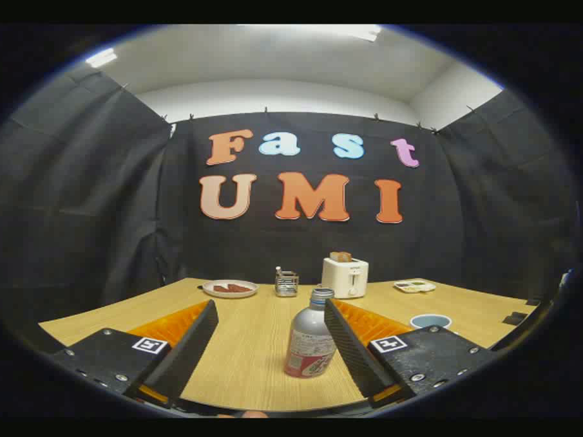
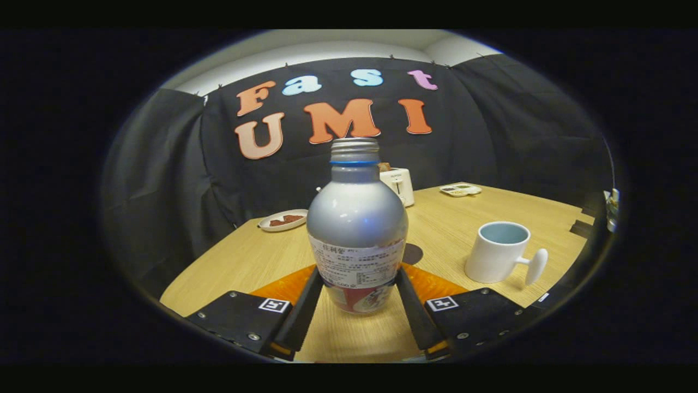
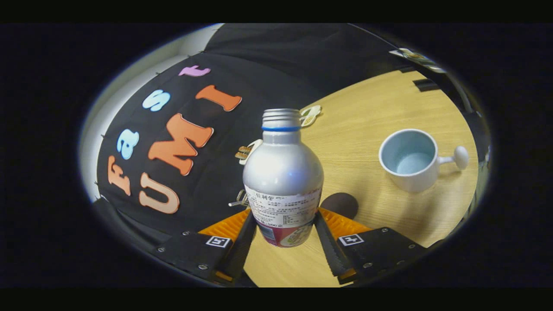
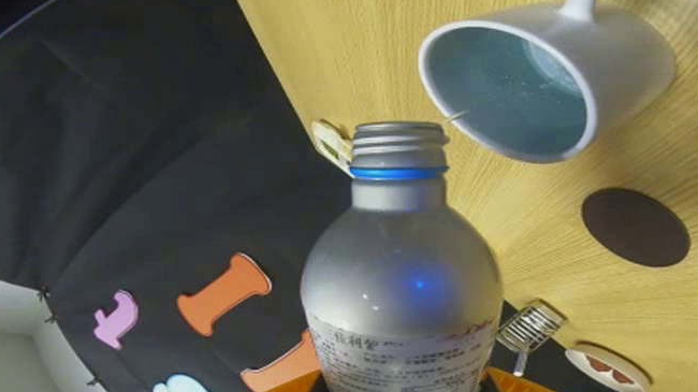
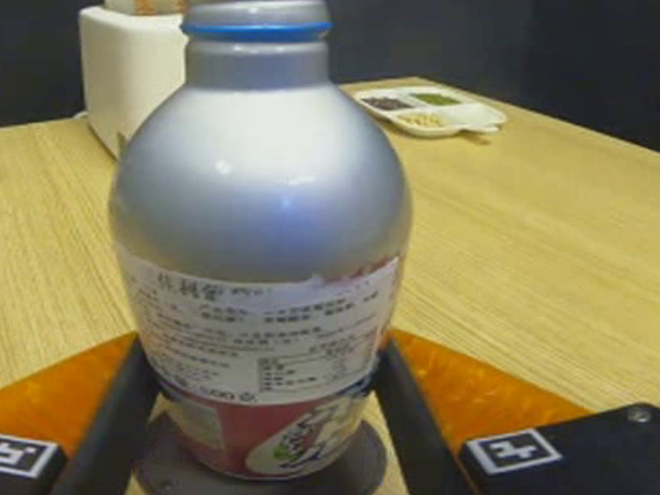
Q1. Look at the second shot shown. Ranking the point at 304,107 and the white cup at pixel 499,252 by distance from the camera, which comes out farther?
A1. The point at 304,107

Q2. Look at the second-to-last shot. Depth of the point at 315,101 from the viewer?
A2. About 50.9 cm

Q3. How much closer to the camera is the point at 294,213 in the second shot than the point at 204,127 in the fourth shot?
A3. 15.2 cm

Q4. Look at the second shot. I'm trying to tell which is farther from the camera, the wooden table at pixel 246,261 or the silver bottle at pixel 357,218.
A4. The wooden table

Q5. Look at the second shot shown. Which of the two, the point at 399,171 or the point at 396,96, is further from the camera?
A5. The point at 396,96

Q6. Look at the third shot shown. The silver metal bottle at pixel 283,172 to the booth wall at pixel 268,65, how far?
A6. About 86.8 cm

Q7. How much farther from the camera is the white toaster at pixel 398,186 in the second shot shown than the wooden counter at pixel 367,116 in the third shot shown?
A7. 28.5 cm

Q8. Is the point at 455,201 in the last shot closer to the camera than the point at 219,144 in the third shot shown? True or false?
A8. True

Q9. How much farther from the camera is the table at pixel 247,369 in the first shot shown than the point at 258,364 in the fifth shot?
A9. 13.0 cm

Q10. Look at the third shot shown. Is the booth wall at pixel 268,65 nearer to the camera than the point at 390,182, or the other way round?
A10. The point at 390,182

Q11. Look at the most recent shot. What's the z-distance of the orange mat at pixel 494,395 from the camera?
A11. About 11.2 cm

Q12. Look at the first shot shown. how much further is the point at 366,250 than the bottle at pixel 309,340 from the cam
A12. About 67.7 cm

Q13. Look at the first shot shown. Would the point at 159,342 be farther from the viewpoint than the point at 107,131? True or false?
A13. False

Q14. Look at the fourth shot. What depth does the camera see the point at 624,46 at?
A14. About 6.7 cm

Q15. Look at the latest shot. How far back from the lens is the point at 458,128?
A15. About 51.7 cm

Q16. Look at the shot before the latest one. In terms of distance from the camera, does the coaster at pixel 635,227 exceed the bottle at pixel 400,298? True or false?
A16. True

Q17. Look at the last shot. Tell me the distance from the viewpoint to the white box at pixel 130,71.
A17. About 33.9 cm

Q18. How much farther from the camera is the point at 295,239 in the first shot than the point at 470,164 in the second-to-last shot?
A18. 61.5 cm

